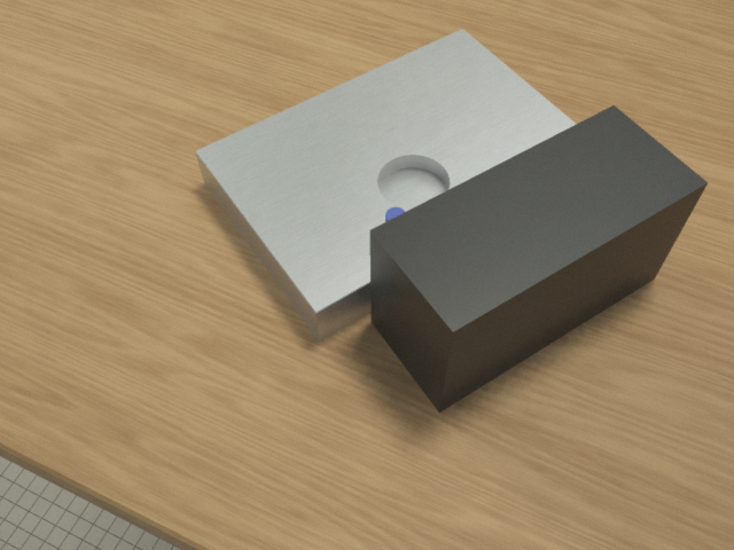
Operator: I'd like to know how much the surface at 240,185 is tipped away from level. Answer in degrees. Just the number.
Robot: 0
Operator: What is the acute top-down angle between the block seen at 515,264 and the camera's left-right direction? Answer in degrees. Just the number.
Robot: 33
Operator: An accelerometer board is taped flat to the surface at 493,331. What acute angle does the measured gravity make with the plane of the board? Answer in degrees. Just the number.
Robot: 0
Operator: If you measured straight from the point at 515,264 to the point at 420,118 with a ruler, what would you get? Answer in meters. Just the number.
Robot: 0.157
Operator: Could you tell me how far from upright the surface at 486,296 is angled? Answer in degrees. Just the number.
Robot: 90
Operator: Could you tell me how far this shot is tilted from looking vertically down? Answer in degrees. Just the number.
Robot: 34
